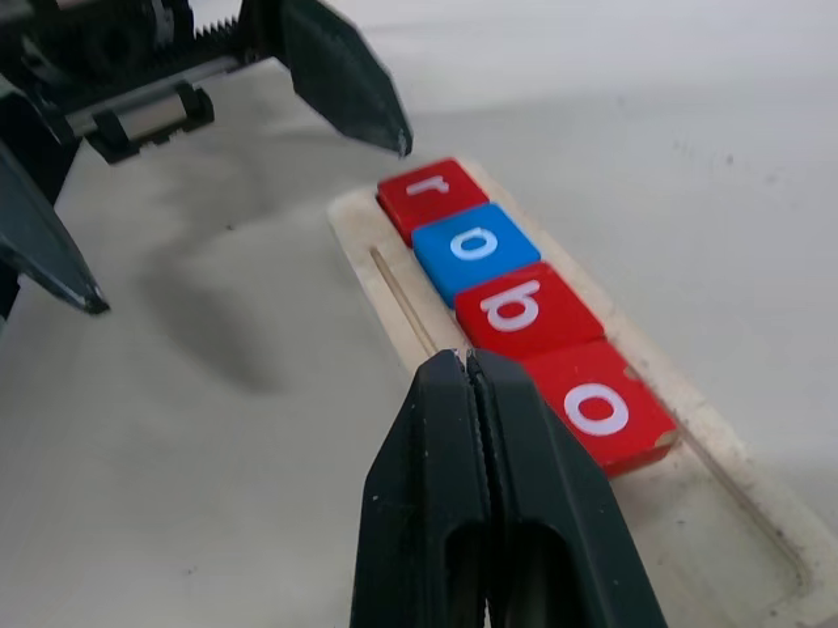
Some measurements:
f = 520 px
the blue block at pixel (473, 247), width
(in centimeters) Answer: around 3.2cm
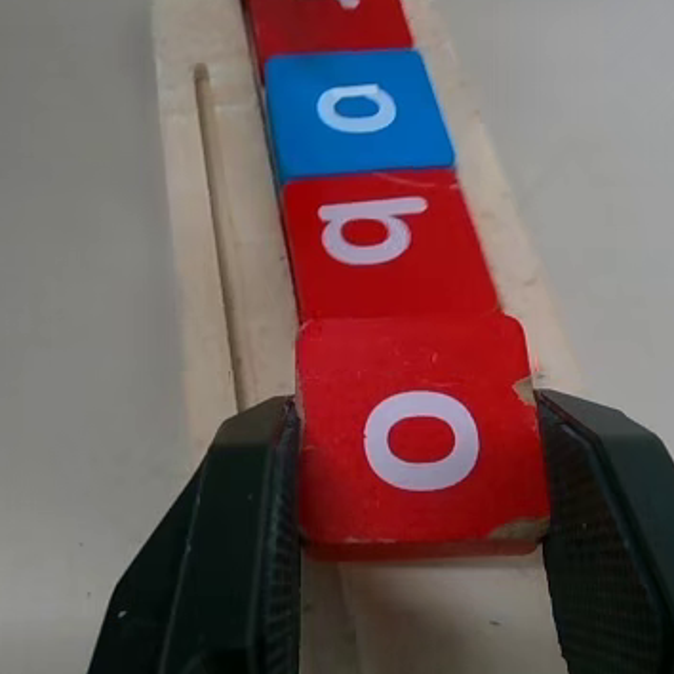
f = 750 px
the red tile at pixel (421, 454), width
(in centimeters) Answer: around 2.8cm
